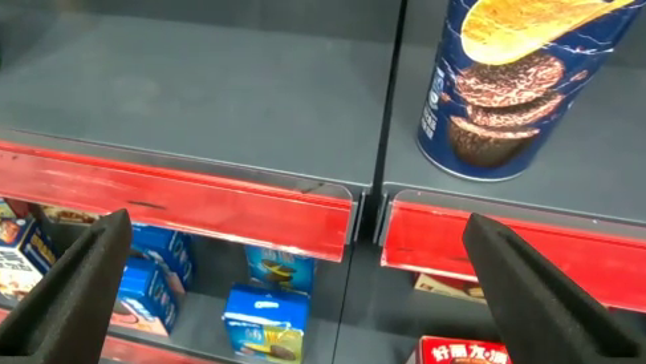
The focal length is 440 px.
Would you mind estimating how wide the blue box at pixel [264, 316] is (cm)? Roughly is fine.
Around 10 centimetres, I'd say.
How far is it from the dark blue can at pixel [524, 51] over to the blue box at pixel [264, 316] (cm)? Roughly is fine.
roughly 38 centimetres
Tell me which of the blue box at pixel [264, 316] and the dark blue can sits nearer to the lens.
It's the dark blue can.
